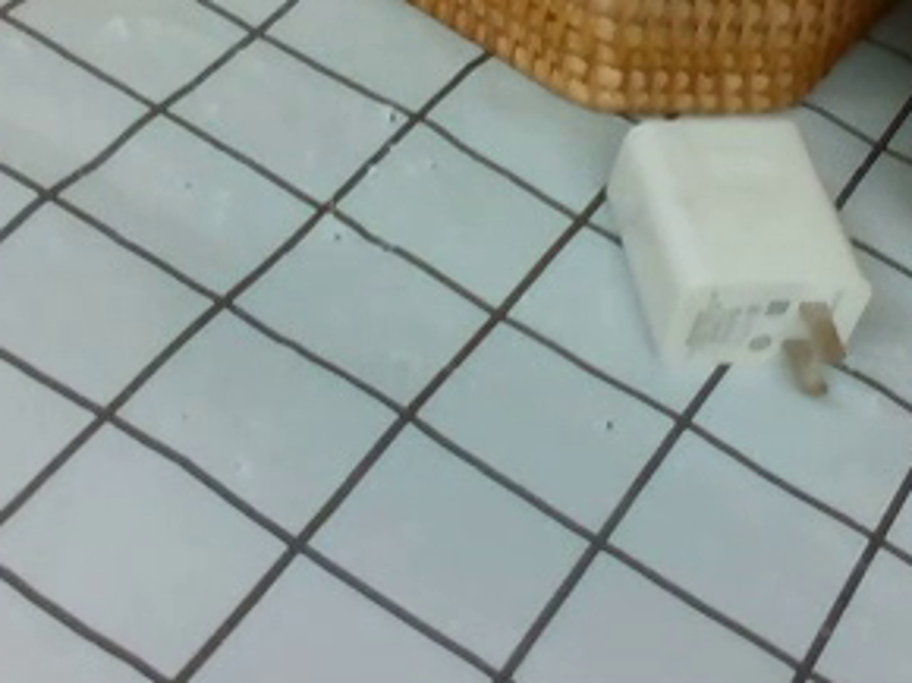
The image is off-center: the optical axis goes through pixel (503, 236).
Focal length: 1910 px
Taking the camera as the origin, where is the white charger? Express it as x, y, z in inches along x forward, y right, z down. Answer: (16.7, 2.1, 0.0)
